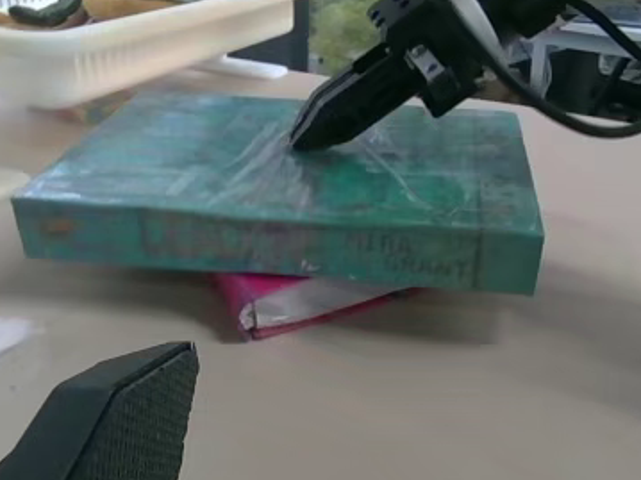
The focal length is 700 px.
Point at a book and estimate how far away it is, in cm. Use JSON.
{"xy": [268, 306], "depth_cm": 31.0}
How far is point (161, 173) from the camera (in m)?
0.336
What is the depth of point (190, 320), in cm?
31.7
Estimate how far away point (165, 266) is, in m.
0.322
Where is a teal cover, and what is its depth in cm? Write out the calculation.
Position in the image: (190, 182)
Endpoints: (43, 174), (537, 204)
Size in pixels = √((537 − 43)² + (204 − 174)²) = 495 px
Physical size ≈ 22.9 cm
Distance from the camera = focal length × physical size / size in pixels = 700 × 22.9 / 495 = 32.4 cm
